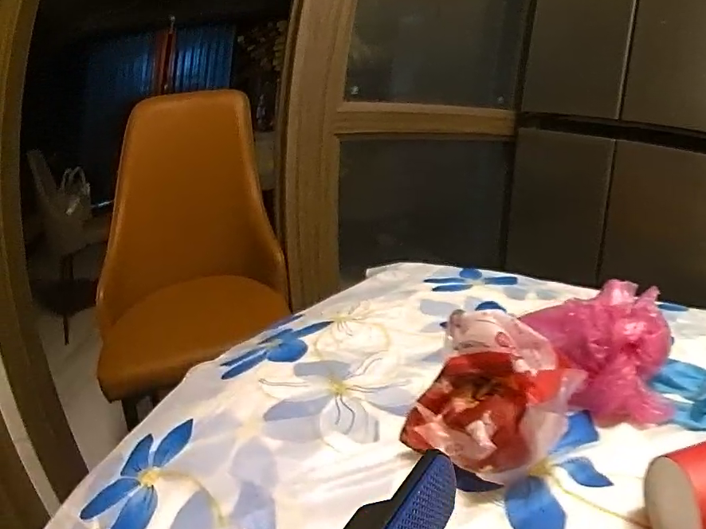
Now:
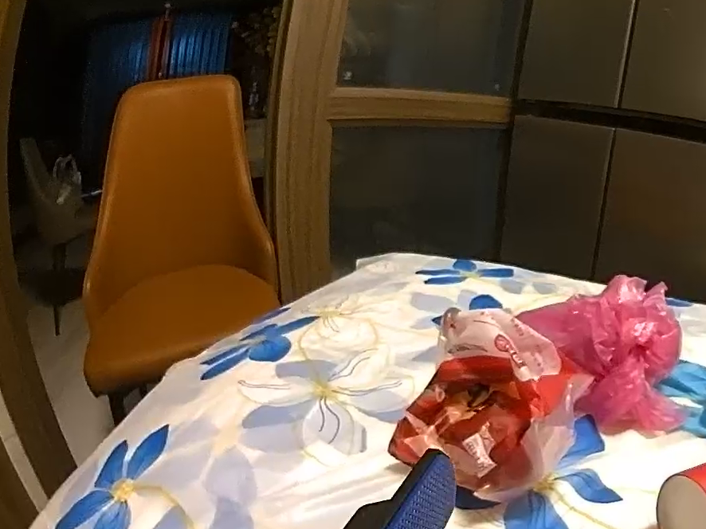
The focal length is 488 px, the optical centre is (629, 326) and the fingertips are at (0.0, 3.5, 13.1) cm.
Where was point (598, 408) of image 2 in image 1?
[593, 402]
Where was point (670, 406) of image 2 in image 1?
[660, 400]
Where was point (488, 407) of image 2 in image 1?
[489, 397]
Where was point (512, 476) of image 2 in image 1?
[512, 459]
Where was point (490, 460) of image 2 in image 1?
[491, 443]
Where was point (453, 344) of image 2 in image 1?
[458, 342]
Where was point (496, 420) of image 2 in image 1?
[497, 408]
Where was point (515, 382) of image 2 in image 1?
[514, 374]
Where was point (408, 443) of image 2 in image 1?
[418, 431]
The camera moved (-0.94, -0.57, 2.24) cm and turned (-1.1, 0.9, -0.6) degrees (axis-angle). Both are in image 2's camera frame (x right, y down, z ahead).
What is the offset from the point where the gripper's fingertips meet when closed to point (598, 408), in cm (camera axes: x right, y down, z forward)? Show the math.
Same point in image 1: (593, 402)
Lens distortion: small
Corrected for the turn = (593, 402) rotated by (1.1, -0.9, 0.6) degrees = (585, 392)
Parallax in y = 392 - 408 = -16 px
Pixels from centre = 392 - 326 = 66 px
Depth = (focal length · move down - pixels from centre · move ahead) / parallax = (488 · (-0.57) - 66 · 2.24) / (-16) = (-278.16 - 147.84) / (-16) = -426 / (-16) = 26.6 cm
Right of the camera = (x - centre x) · depth / focal length = (598 - 629) · 26.6 / 488 = -1.7 cm
Down from the camera = (y - centre y) · depth / focal length = (408 - 326) · 26.6 / 488 = 4.5 cm
From the fingertips = (right, down, depth) - fingertips = (-1.7, 4.5, 26.6) - (0.0, 3.5, 13.1) = (-1.7, 1.0, 13.5) cm
Between the fingers? no
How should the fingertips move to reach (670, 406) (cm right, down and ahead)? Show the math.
Same point in image 1: (660, 400)
Lens distortion: small
Corrected for the turn = (660, 400) rotated by (1.1, -0.9, 0.6) degrees = (652, 391)
Parallax in x = 652 - 670 = -18 px
Pixels from centre = 652 - 629 = 23 px
Depth = (focal length · move right - pixels from centre · move ahead) / parallax = (488 · (-0.94) - 23 · 2.24) / (-18) = (-458.72 - 51.52) / (-18) = -510.24 / (-18) = 28.3 cm
Right of the camera = (x - centre x) · depth / focal length = (670 - 629) · 28.3 / 488 = 2.4 cm
Down from the camera = (y - centre y) · depth / focal length = (406 - 326) · 28.3 / 488 = 4.6 cm
From the fingertips = (right, down, depth) - fingertips = (2.4, 4.6, 28.3) - (0.0, 3.5, 13.1) = (2.4, 1.1, 15.2) cm
Between the fingers? no
